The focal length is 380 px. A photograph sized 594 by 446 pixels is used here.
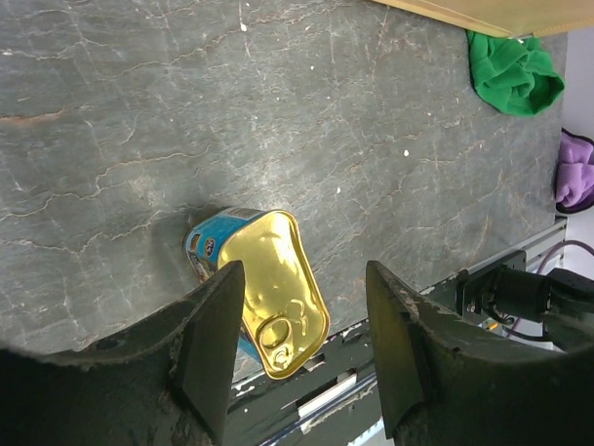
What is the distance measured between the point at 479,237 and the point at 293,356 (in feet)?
1.16

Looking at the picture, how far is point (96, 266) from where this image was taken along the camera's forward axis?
205 mm

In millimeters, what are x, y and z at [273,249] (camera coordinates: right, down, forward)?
(-13, 15, 216)

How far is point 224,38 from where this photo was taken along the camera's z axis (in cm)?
23.3

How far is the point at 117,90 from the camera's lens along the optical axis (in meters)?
0.20

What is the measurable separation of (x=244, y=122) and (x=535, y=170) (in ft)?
1.77

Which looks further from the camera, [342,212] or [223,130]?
[342,212]

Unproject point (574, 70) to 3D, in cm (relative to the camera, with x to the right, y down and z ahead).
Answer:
(49.1, -26.9, 64.5)

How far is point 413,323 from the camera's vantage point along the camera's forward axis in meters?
0.09

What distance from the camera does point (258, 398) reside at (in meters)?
0.28

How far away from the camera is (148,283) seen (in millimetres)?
224

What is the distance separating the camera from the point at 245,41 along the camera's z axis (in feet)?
0.80

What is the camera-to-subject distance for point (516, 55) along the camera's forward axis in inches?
16.31

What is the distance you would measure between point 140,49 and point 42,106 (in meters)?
0.06

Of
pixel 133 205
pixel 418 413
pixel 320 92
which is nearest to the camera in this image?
pixel 418 413

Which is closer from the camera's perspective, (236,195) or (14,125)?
(14,125)

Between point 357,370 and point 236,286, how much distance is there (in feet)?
0.87

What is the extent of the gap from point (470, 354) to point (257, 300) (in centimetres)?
16.5

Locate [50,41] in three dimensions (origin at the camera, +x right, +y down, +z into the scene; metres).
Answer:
(-0.116, -0.085, 0.180)

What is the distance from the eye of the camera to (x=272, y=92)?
0.26m

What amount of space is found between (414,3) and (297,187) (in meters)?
0.18

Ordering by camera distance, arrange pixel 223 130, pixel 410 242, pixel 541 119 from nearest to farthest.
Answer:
pixel 223 130
pixel 410 242
pixel 541 119

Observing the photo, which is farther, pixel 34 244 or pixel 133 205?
pixel 133 205
